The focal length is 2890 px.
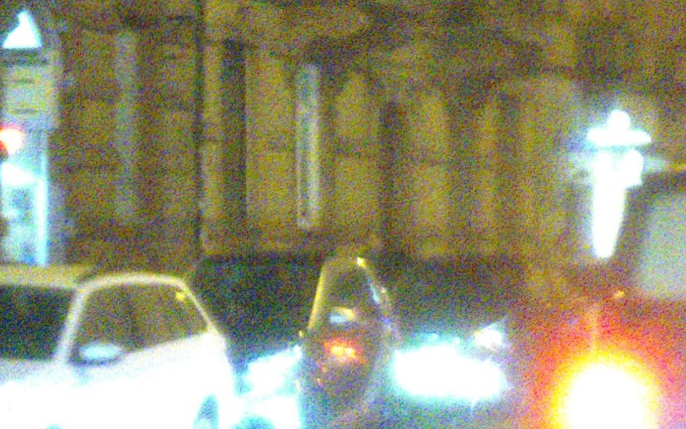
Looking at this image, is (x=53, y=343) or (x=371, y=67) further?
(x=371, y=67)

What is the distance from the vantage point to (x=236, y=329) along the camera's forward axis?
1901cm

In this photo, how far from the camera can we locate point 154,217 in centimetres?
2958

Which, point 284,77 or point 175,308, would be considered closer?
point 175,308

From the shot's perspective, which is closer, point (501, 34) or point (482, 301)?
point (482, 301)

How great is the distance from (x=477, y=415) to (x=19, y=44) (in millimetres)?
5297

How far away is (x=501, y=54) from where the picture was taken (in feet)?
132

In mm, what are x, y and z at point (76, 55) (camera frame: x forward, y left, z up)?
(26026, 2398, 1419)

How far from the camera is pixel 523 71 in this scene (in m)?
42.0

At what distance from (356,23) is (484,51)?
6485 millimetres

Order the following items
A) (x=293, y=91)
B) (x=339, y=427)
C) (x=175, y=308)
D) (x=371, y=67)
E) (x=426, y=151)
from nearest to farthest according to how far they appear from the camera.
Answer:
(x=175, y=308) → (x=339, y=427) → (x=293, y=91) → (x=371, y=67) → (x=426, y=151)

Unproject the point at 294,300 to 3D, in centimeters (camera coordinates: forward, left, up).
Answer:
(2279, 38, -67)

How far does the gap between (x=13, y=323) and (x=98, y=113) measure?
38.9ft

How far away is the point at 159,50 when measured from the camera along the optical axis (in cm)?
3058

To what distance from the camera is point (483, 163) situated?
41797 millimetres

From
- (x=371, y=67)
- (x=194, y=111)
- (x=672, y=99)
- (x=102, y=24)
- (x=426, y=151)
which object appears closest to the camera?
(x=102, y=24)

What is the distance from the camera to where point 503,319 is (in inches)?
1033

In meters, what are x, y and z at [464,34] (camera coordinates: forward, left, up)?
(40.17, -1.69, 2.47)

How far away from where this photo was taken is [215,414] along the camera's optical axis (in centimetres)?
1848

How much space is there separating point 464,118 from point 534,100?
4.30 meters

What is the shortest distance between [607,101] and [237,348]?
1070 inches

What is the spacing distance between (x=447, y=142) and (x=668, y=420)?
1057 inches

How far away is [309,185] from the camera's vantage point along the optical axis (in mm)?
34031
